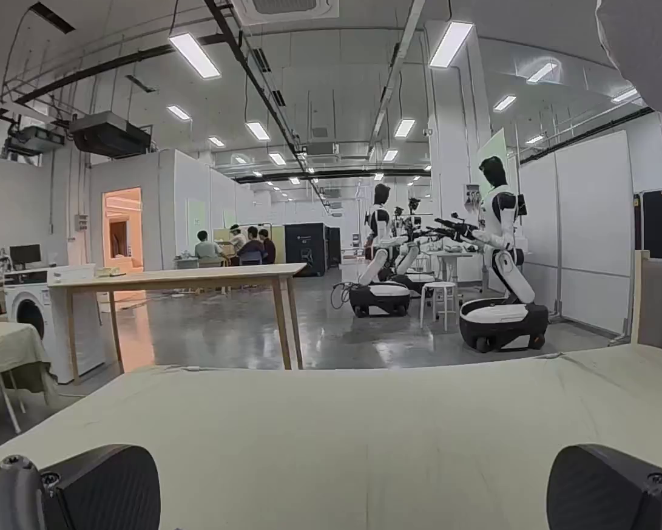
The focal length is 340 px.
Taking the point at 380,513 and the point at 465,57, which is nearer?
the point at 380,513

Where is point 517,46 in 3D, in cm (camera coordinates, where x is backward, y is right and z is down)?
(-565.7, 384.1, -470.2)

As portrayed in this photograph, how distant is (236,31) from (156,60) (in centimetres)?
303.6

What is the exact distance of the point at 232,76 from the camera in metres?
6.462

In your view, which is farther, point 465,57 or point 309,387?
point 465,57

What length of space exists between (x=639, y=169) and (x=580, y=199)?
557.2 cm

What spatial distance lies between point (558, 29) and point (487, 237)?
5.813 metres

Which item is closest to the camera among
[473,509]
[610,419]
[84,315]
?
[473,509]

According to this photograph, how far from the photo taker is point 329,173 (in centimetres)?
783.6

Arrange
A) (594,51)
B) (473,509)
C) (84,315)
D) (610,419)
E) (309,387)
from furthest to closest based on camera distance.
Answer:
(594,51) → (84,315) → (309,387) → (610,419) → (473,509)

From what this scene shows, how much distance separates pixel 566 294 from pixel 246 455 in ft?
11.215

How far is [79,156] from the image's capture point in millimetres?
6119

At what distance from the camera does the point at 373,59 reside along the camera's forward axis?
21.056 ft

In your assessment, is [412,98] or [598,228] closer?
[598,228]

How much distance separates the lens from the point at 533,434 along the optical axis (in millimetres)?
591

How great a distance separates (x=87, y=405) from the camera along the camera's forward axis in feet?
2.675

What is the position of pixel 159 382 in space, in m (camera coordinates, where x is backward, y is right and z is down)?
(-1.031, -0.581, 0.385)

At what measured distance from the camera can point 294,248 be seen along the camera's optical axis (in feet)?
25.577

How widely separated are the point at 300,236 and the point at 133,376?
22.203 feet

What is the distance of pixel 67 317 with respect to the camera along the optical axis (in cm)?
199.1

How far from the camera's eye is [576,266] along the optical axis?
276.0 centimetres

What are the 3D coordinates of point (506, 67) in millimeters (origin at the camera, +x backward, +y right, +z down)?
(-5949, 3631, -4272)

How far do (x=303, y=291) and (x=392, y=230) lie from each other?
2782 mm
